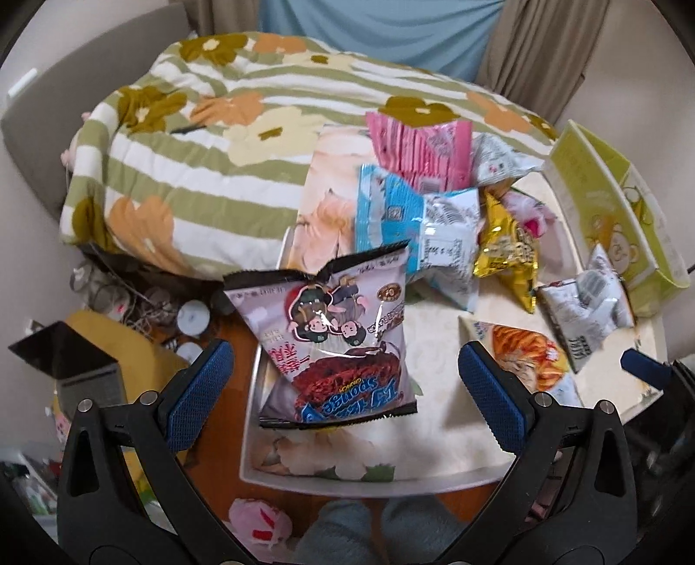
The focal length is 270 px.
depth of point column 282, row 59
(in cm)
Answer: Its depth is about 82.9 centimeters.
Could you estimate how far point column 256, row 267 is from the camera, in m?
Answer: Maybe 0.531 meters.
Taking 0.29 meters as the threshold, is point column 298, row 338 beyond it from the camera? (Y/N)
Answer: N
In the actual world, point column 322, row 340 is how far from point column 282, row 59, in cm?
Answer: 114.3 centimeters or so.
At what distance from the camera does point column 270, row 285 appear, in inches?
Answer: About 6.2 inches from the camera.
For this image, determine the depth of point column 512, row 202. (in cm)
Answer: Maybe 24.9 centimeters.
